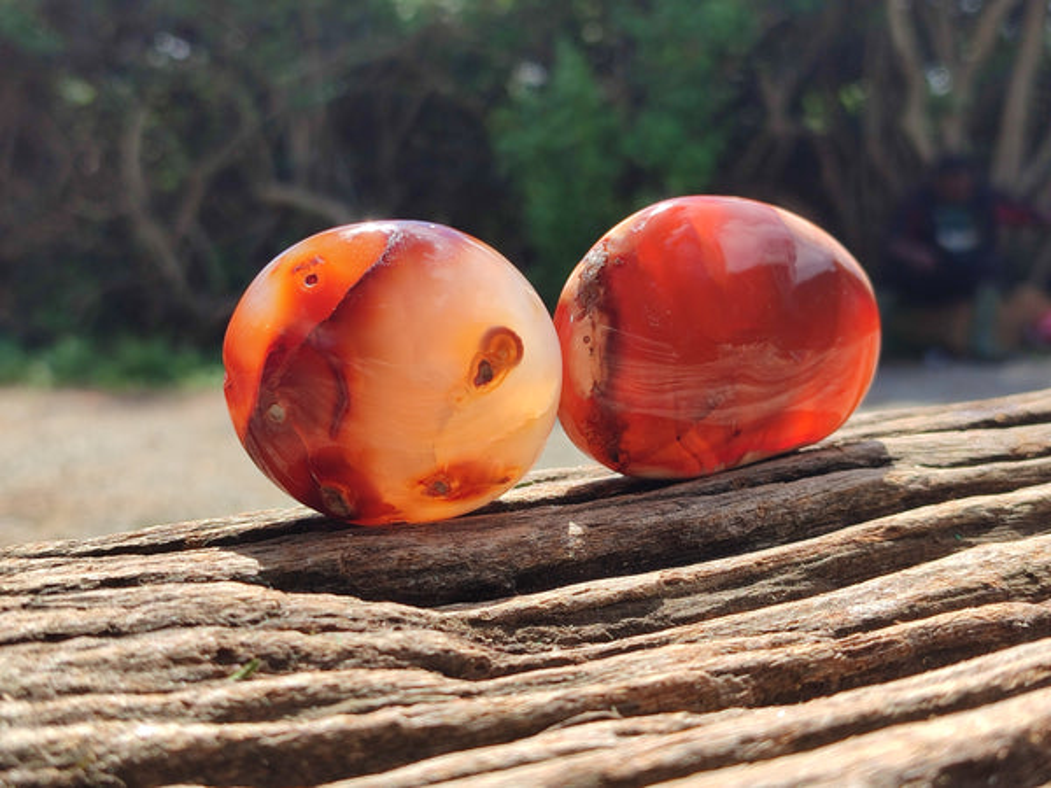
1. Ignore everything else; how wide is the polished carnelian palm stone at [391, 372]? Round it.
about 0.06 metres
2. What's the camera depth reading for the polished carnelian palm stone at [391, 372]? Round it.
about 0.25 metres
